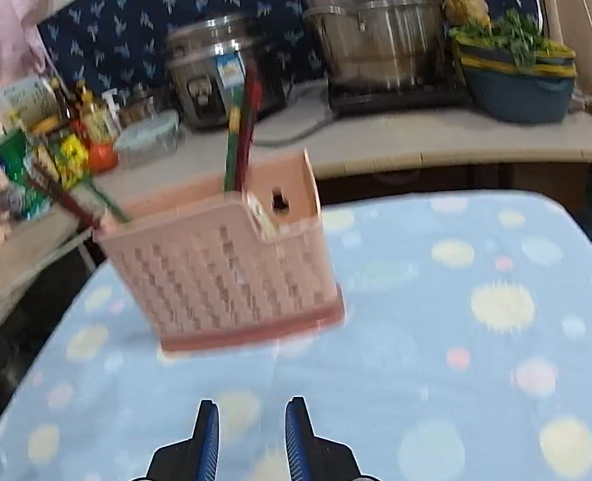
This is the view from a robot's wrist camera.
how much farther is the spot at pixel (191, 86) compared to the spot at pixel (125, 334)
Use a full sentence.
From the camera, the spot at pixel (191, 86) is more distant than the spot at pixel (125, 334) by 15.5 in.
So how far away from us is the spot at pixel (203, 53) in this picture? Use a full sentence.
The spot at pixel (203, 53) lies at roughly 30.4 in from the camera.
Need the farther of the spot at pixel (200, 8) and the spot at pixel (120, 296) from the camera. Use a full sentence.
Between the spot at pixel (200, 8) and the spot at pixel (120, 296), the more distant from the lens is the spot at pixel (200, 8).
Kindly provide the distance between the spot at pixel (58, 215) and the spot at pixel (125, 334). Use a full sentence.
Taking depth into account, the spot at pixel (58, 215) and the spot at pixel (125, 334) are 14.1 in apart.
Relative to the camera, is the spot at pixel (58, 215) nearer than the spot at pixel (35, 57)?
yes
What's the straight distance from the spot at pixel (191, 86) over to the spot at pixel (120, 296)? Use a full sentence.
The estimated distance from the spot at pixel (120, 296) to the spot at pixel (191, 86) is 20.6 in.
